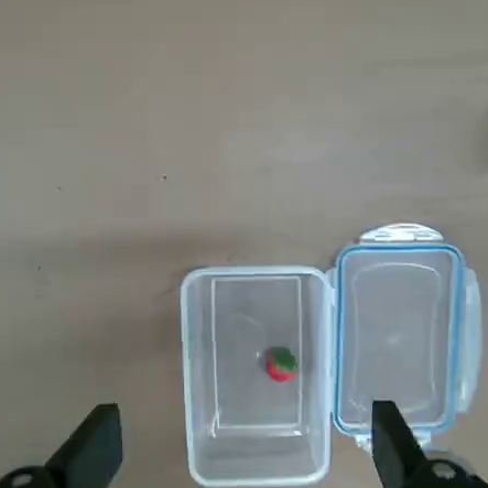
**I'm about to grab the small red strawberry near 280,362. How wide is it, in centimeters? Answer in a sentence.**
The true width of the small red strawberry near 280,362 is 3.1 centimeters.

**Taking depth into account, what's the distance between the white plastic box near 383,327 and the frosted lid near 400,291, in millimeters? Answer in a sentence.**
The frosted lid near 400,291 lies at a distance from the white plastic box near 383,327 of about 41 millimeters.

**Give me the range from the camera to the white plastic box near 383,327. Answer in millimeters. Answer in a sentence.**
The z-distance from the camera to the white plastic box near 383,327 is 442 millimeters.

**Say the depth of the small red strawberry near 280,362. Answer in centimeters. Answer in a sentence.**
Looking through the camera, the small red strawberry near 280,362 is about 43.0 centimeters away.

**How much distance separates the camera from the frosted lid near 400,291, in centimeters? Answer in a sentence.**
The frosted lid near 400,291 appears at a camera distance of 43.7 centimeters.

